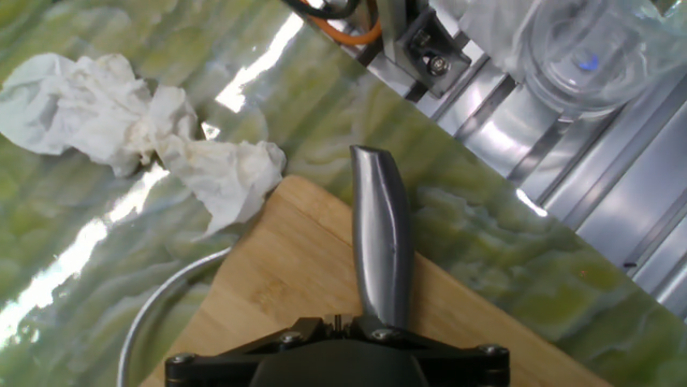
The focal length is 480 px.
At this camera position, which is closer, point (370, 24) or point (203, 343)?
point (203, 343)

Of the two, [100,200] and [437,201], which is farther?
[100,200]

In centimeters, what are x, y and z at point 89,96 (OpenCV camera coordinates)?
(-16.5, -5.9, 31.3)

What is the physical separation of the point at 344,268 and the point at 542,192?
124 millimetres

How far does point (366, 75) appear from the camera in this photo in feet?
1.002

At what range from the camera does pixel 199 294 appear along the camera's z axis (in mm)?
301

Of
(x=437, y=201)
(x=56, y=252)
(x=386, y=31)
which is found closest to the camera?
(x=386, y=31)

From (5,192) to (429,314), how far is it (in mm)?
289

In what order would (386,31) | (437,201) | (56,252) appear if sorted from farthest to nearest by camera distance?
(56,252), (437,201), (386,31)

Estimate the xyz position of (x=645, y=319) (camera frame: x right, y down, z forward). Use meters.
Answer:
(0.165, 0.072, 0.269)

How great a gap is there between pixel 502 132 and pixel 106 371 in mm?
285

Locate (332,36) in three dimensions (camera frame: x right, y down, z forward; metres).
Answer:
(-0.009, -0.097, 0.309)

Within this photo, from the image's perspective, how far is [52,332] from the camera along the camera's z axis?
31.1cm

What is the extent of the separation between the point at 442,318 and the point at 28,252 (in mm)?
269

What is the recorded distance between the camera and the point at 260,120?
311 millimetres

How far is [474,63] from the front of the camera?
299 mm

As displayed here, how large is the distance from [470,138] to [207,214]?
0.170m

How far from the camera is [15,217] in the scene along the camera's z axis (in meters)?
0.324

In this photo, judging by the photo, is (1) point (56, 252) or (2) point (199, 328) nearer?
(2) point (199, 328)

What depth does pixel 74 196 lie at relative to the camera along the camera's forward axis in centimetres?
32.1

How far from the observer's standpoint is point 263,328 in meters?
0.277

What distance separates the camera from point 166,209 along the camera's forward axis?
31.2 centimetres

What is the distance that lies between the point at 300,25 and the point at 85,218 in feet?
0.617
